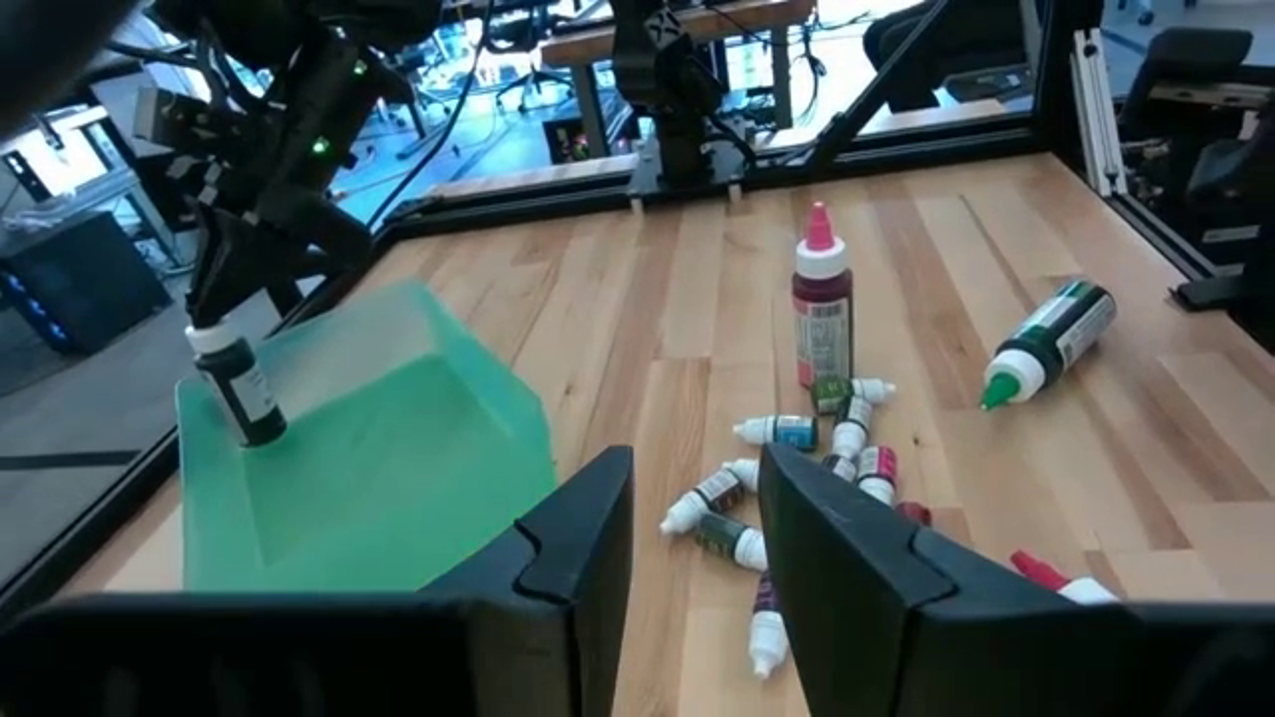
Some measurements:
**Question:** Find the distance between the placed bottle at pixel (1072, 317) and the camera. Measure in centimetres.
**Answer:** About 36.7cm.

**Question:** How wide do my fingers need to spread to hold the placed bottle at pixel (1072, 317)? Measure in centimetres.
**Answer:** About 3.3cm.

